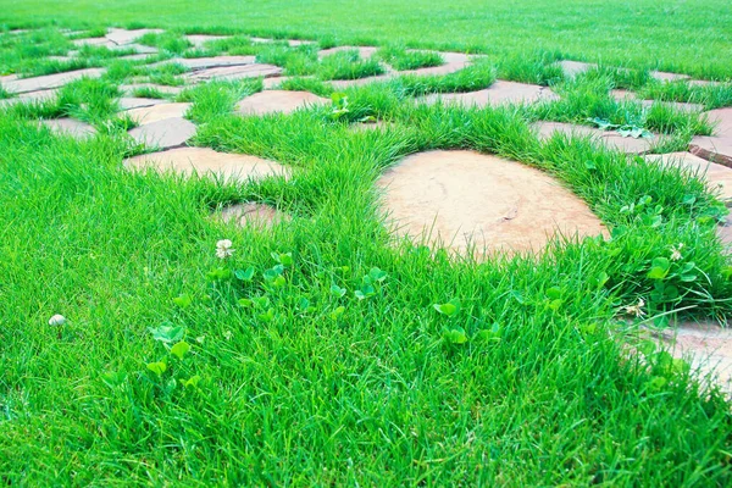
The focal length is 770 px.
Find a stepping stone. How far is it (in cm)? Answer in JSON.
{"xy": [477, 209], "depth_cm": 134.8}
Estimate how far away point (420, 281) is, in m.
1.131
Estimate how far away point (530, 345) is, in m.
1.034
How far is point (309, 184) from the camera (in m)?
1.382
